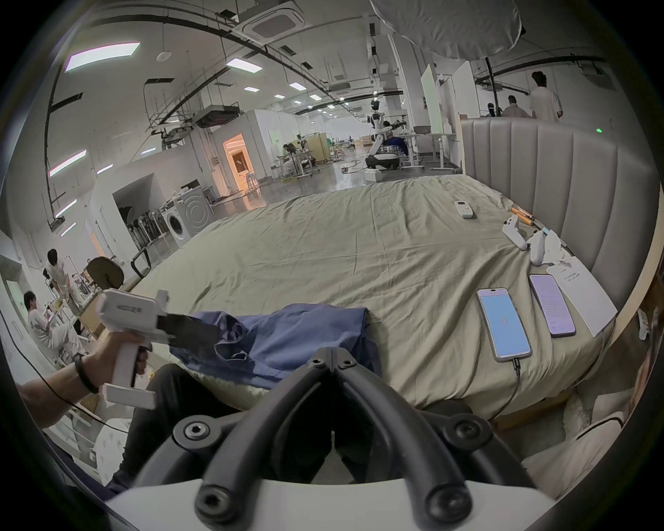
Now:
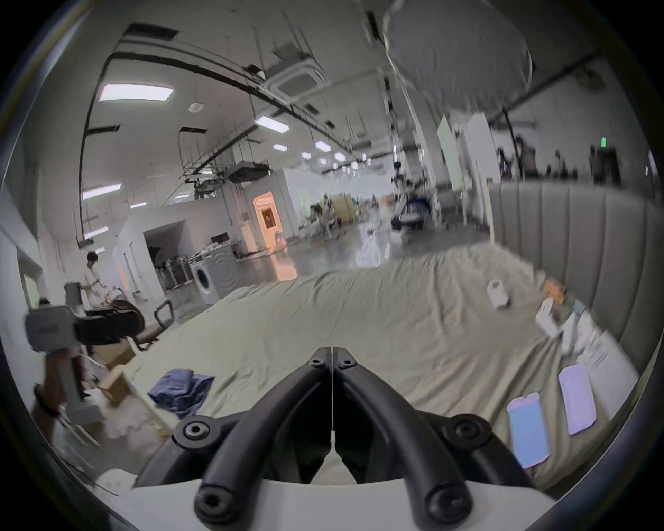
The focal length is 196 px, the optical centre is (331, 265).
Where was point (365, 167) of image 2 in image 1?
[342, 108]
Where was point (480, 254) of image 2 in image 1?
[450, 181]
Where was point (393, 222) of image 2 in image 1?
[367, 160]
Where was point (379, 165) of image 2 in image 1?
[357, 106]
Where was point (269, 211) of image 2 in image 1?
[240, 154]
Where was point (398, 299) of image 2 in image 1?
[365, 210]
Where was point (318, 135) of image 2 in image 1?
[293, 75]
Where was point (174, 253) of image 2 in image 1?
[146, 209]
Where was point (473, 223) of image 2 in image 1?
[450, 167]
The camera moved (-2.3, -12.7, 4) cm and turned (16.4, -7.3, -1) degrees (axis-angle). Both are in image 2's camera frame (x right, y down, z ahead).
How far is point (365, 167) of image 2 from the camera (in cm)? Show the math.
Same point in image 1: (342, 108)
Lens distortion: too large to triangulate
Depth ≈ 684.8 cm
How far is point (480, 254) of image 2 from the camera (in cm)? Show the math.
Same point in image 1: (450, 181)
Lens distortion: too large to triangulate
Depth ≈ 83.2 cm
